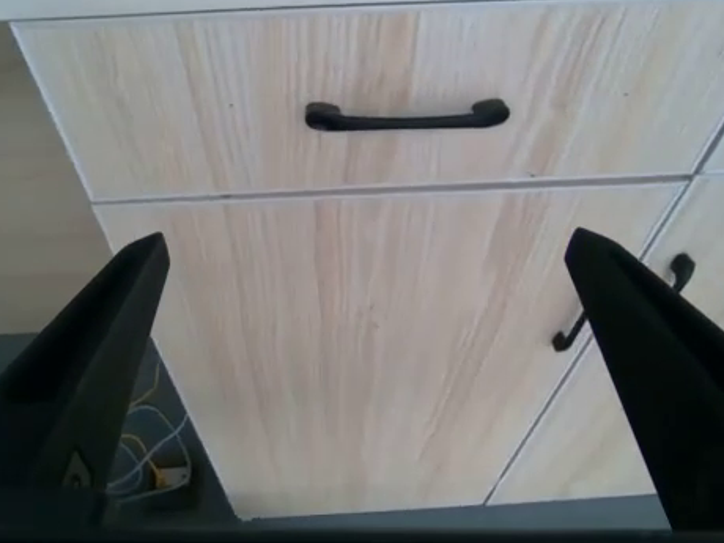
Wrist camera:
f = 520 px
### How far does the camera sit from the surface at (698, 203) in mm?
About 461 millimeters.

### Which object, the surface at (669, 167) or the surface at (202, 362), has more distance to the camera?
The surface at (202, 362) is deeper.

### What is the depth value of the surface at (273, 477) in mm?
The surface at (273, 477) sits about 809 millimeters away.

